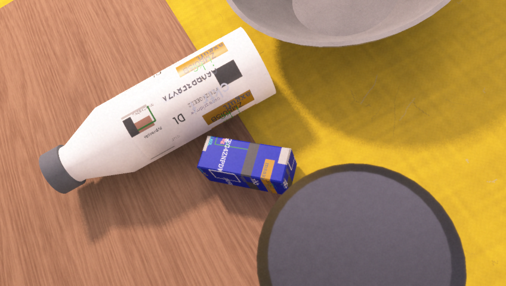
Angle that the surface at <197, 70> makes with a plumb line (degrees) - 84°
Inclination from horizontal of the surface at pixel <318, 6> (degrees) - 0°
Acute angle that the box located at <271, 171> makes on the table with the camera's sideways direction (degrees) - 16°
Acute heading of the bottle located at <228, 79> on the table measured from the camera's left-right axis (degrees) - 26°
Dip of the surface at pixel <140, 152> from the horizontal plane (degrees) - 74°
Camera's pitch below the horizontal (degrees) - 61°
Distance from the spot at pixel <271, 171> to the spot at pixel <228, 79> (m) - 0.06 metres
